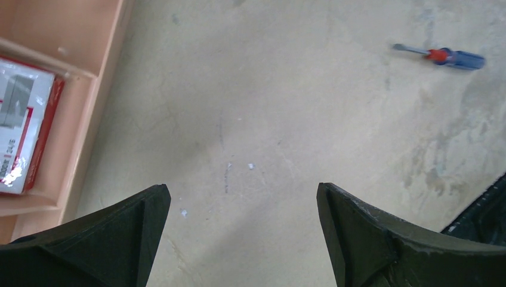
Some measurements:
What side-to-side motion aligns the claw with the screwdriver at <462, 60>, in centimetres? 26.4 cm to the right, roughly.
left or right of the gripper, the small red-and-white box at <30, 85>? Hmm, left.
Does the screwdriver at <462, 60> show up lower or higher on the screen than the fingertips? The screwdriver at <462, 60> is higher in the frame.
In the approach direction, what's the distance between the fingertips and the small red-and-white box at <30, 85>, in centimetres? 3.5 cm more.
